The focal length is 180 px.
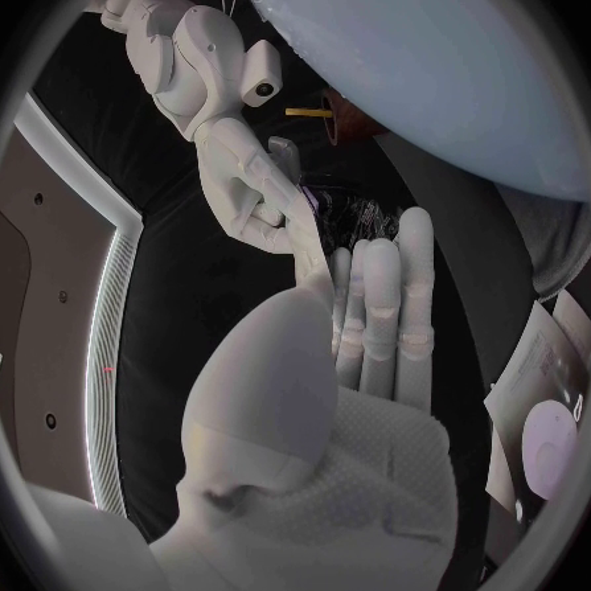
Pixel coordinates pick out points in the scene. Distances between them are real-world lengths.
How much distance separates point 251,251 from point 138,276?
973mm

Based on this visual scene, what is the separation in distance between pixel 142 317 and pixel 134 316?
0.396 feet

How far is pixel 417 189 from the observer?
0.780 ft

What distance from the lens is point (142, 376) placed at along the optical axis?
2.261 feet

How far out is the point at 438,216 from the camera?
21.1cm

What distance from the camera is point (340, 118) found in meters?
0.228

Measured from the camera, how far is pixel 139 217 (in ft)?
3.606

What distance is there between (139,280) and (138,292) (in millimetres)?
73

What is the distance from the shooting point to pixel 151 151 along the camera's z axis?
2.589 feet

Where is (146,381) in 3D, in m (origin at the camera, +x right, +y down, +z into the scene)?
(-0.746, 0.346, 0.671)

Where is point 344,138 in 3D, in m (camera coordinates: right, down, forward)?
(0.083, -0.213, 0.253)

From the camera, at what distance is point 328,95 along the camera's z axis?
0.223 metres

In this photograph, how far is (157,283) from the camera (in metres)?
0.833

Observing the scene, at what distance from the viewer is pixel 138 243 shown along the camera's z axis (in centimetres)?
107.0

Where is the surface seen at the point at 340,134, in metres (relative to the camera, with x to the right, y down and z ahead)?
(0.075, -0.214, 0.246)
